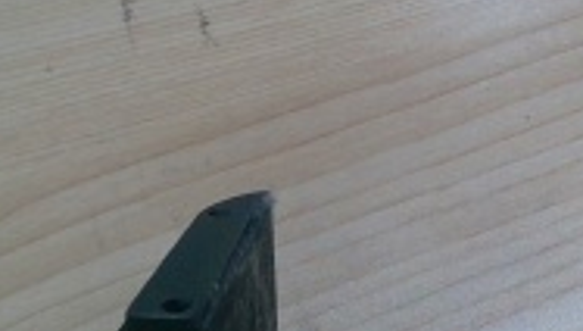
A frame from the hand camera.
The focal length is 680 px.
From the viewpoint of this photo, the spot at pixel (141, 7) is 8.3 in away.
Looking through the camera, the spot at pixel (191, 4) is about 8.3 in away.
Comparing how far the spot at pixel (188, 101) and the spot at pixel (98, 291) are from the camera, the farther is the spot at pixel (188, 101).
